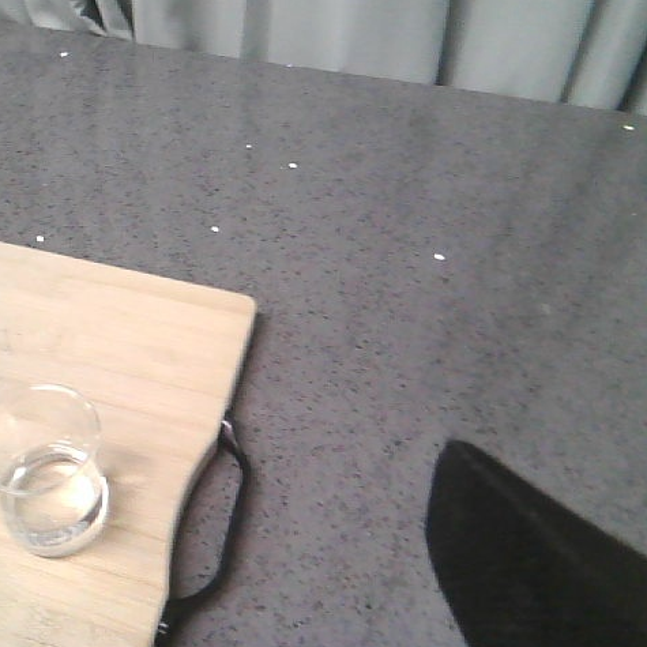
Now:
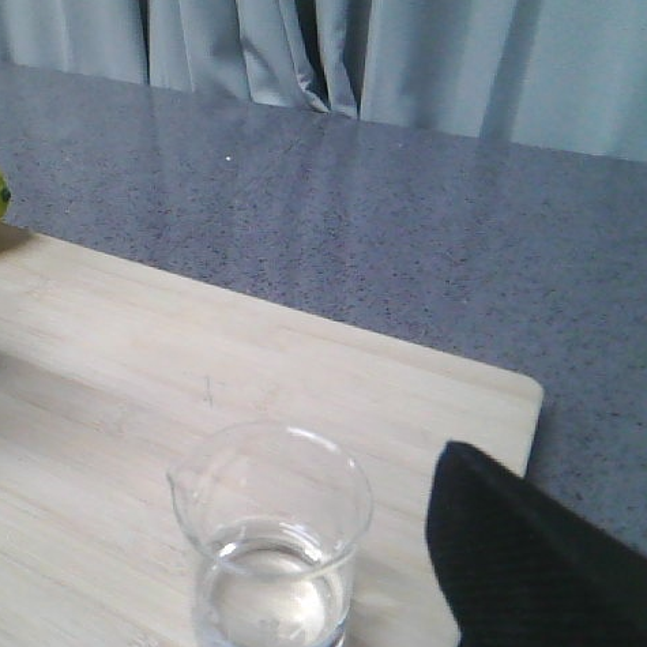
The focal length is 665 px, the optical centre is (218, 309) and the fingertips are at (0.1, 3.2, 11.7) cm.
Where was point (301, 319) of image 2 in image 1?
[81, 267]
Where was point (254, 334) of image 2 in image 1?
[42, 286]
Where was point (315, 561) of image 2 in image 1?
[81, 461]
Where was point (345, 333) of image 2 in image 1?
[115, 275]
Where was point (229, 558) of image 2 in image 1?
[21, 479]
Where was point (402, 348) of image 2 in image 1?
[159, 283]
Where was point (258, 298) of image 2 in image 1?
[45, 251]
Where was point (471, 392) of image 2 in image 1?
[206, 314]
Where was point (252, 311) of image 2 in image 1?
[40, 264]
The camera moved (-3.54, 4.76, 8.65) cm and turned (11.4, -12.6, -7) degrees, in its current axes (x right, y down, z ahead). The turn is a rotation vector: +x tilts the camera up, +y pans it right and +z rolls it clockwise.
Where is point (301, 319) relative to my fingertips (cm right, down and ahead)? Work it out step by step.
Same point in image 1: (81, 267)
Lens distortion: small
With the camera's turn undone = (81, 267) rotated by (-11.4, 12.6, 7) degrees = (227, 392)
Disparity in x = 227 − 301 = -74 px
Pixels from centre = 227 − 218 = 9 px
Depth = (focal length × move right − pixels from centre × move ahead) / disparity = (665 × (-3.54) − 9 × 8.65) / (-74) = (-2354.1 − 77.85) / (-74) = -2431.95 / (-74) = 32.9 cm
Right of the camera = (x − centre x) × depth / focal length = (301 − 218) × 32.9 / 665 = 4.1 cm
Down from the camera = (y − centre y) × depth / focal length = (319 − 309) × 32.9 / 665 = 0.5 cm
From the fingertips = (right, down, depth) − fingertips = (4.1, 0.5, 32.9) − (0.1, 3.2, 11.7) = (4.0, -2.7, 21.2) cm
Between the fingers? no
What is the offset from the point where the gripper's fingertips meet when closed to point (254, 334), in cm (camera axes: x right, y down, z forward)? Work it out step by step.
Same point in image 1: (42, 286)
Lens distortion: small
With the camera's turn undone = (42, 286) rotated by (-11.4, 12.6, 7) degrees = (187, 406)
Disparity in y = 406 − 334 = 72 px
Pixels from centre = 406 − 309 = 97 px
Depth = (focal length × move down − pixels from centre × move ahead) / disparity = (665 × 4.76 − 97 × 8.65) / 72 = (3165.4 − 839.05) / 72 = 2326.35 / 72 = 32.3 cm
Right of the camera = (x − centre x) × depth / focal length = (254 − 218) × 32.3 / 665 = 1.7 cm
Down from the camera = (y − centre y) × depth / focal length = (334 − 309) × 32.3 / 665 = 1.2 cm
From the fingertips = (right, down, depth) − fingertips = (1.7, 1.2, 32.3) − (0.1, 3.2, 11.7) = (1.6, -2.0, 20.6) cm
Between the fingers? no
